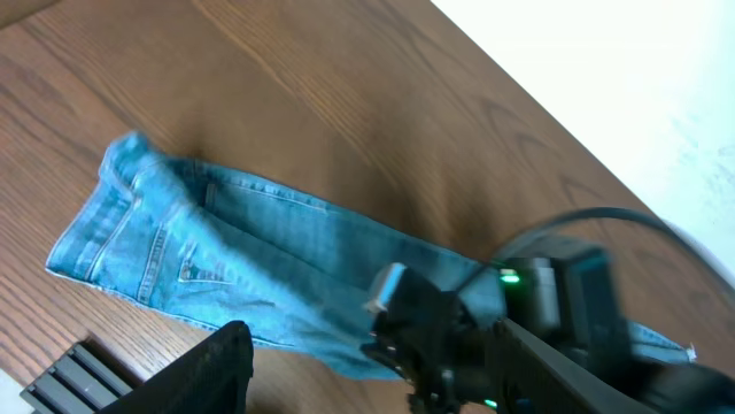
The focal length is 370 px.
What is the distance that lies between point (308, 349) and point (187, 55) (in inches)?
16.91

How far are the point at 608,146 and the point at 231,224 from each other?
2.188ft

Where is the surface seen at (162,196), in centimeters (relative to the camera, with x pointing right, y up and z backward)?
(-22.8, 1.2, -40.8)

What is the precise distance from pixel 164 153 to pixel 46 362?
255mm

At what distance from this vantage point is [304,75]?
0.570 metres

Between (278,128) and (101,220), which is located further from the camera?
(278,128)

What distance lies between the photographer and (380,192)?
551 millimetres

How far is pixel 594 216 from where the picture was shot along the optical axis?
2.181 ft

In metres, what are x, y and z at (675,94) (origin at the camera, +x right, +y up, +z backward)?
(0.465, 0.171, -0.561)

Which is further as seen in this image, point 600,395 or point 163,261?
point 163,261

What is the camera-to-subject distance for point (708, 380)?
0.649 feet

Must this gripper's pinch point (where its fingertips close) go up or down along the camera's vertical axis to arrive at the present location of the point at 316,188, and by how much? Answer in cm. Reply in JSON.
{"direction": "up", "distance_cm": 6.1}

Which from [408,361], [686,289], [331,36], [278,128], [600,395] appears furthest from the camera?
[686,289]

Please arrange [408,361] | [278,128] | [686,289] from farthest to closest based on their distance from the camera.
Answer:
[686,289]
[278,128]
[408,361]

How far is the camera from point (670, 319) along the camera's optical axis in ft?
2.143

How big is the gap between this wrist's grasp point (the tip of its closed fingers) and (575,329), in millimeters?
175

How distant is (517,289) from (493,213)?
0.379 metres

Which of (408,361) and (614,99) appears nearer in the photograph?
(408,361)

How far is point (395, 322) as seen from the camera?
0.889 feet

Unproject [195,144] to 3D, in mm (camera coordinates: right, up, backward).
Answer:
(-229, 83, -488)

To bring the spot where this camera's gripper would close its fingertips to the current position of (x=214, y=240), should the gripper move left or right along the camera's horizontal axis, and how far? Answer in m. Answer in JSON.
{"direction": "left", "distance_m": 0.173}

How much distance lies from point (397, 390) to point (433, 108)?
433 millimetres

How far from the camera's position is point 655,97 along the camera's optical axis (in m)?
0.581

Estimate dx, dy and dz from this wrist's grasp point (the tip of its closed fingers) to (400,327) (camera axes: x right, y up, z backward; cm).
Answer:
(2.3, -5.4, -17.7)

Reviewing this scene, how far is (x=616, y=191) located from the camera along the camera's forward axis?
704mm

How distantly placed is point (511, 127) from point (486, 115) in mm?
53

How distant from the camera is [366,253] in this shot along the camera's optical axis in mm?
516
